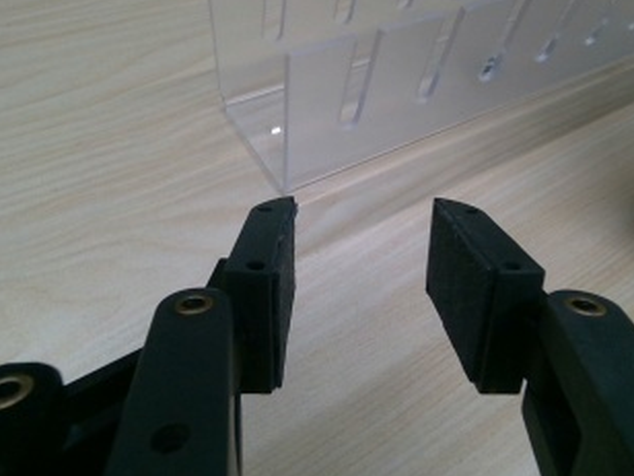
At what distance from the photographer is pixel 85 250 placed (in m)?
0.171

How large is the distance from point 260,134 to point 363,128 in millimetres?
53

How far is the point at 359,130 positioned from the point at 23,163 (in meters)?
0.142

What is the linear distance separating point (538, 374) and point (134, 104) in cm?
20.9

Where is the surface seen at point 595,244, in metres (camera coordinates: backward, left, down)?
(-0.190, -0.122, 0.003)

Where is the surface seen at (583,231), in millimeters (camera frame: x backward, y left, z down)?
(-194, -119, -3)

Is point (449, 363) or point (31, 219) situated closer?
point (449, 363)

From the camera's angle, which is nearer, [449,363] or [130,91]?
[449,363]

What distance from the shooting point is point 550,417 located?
71 millimetres

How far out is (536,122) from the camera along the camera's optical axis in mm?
233

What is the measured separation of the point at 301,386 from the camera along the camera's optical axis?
14.8 centimetres

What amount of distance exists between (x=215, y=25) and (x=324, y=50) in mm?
70

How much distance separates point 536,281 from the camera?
7.6 cm

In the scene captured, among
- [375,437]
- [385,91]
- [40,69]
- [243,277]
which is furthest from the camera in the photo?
[40,69]

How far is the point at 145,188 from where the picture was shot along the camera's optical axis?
18.9 cm

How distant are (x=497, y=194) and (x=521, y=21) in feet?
0.242

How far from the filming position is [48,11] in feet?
0.834

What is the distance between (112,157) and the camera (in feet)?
0.647

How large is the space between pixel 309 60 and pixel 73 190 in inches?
4.46

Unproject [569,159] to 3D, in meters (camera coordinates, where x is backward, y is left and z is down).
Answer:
(-0.219, -0.127, -0.039)

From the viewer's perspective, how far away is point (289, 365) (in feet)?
0.498

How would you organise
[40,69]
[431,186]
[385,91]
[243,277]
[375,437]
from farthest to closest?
[40,69]
[431,186]
[385,91]
[375,437]
[243,277]

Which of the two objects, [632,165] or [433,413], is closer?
[433,413]
